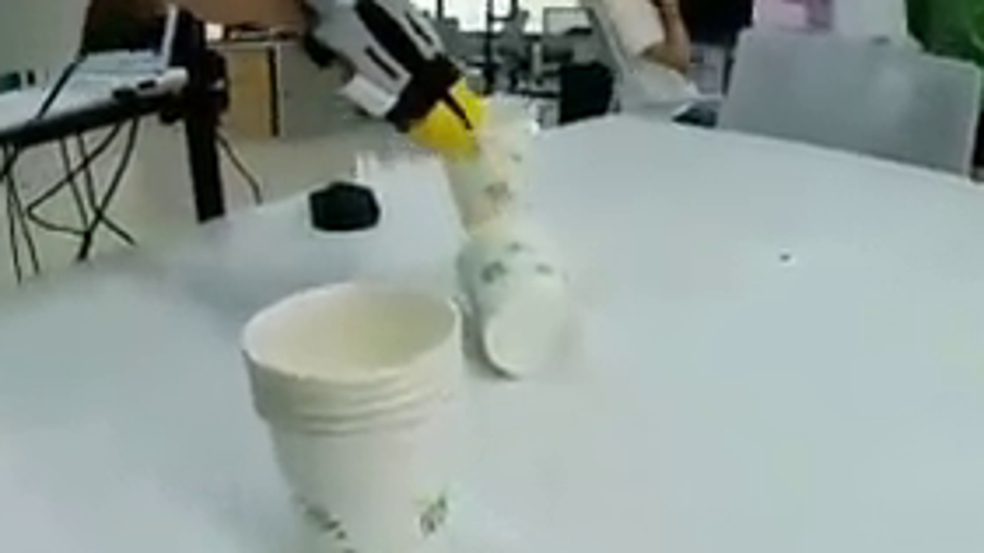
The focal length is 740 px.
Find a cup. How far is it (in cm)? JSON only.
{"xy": [393, 439], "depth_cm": 22.4}
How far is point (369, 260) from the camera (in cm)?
60.4
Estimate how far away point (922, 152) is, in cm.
102.8
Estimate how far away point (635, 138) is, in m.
1.138
